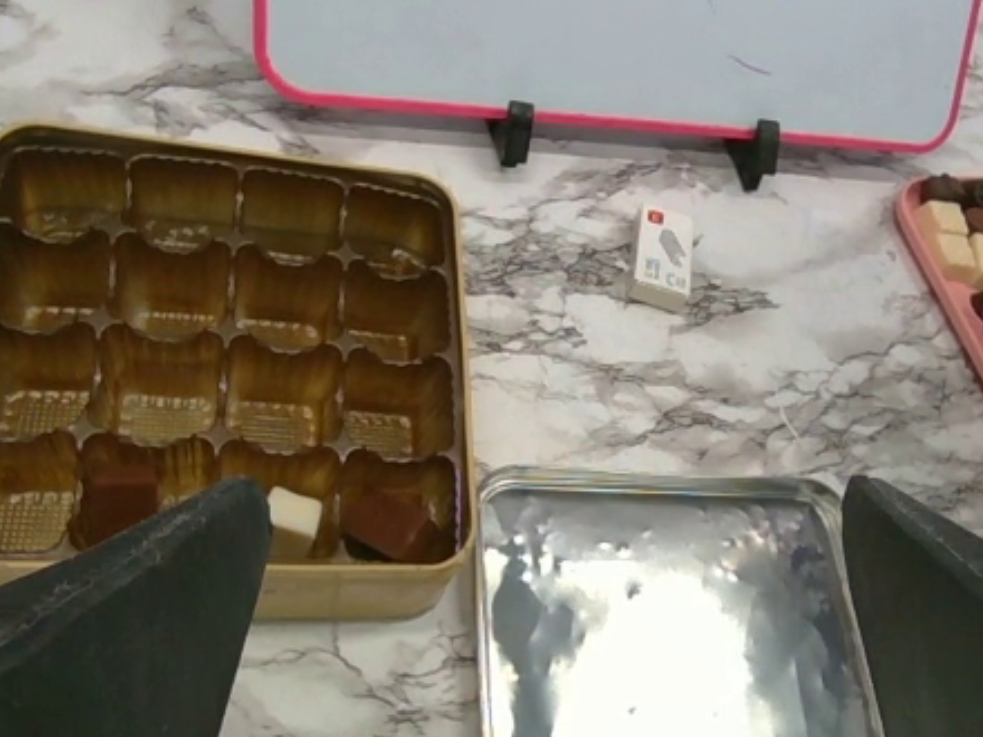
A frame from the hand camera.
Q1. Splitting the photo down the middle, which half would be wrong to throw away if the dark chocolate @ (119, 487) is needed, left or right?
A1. Left.

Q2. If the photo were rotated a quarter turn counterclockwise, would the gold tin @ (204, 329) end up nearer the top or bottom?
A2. Bottom.

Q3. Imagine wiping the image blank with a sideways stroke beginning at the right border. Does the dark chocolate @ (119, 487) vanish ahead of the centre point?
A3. No.

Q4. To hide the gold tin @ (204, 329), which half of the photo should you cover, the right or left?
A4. Left.

